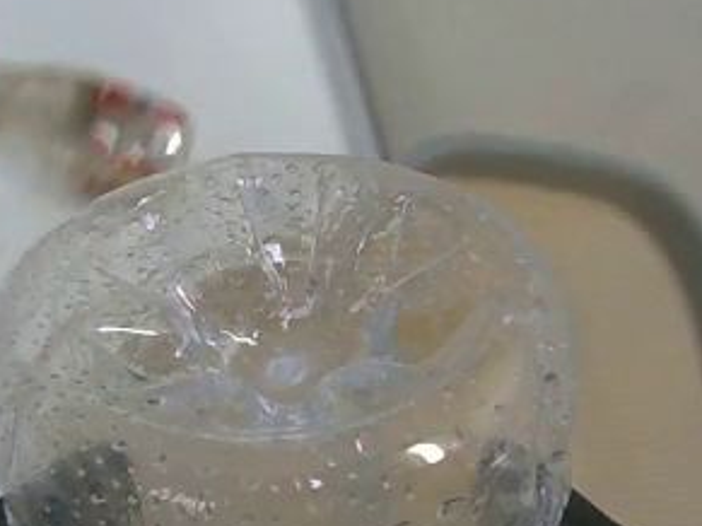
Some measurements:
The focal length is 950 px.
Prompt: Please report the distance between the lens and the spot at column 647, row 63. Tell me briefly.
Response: Maybe 60.3 cm.

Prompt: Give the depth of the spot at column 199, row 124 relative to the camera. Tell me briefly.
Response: 66.3 cm or so.

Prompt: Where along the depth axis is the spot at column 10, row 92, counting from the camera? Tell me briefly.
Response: Maybe 53.8 cm.

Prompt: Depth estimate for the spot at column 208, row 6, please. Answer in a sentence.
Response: I'd estimate 70.2 cm.

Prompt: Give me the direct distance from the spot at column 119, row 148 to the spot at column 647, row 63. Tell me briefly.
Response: Just about 32.9 cm.

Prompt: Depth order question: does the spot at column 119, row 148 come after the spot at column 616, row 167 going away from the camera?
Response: yes

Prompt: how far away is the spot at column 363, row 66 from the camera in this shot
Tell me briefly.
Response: About 78.5 cm.

